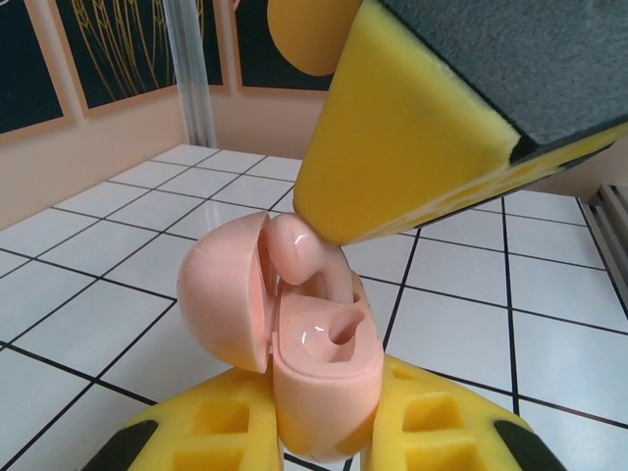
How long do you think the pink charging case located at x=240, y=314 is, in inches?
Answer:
1.9 inches
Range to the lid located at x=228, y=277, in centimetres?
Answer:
7.0 centimetres
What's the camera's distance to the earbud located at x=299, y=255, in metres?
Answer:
0.077 metres
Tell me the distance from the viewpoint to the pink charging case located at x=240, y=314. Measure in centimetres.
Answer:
6.9 centimetres
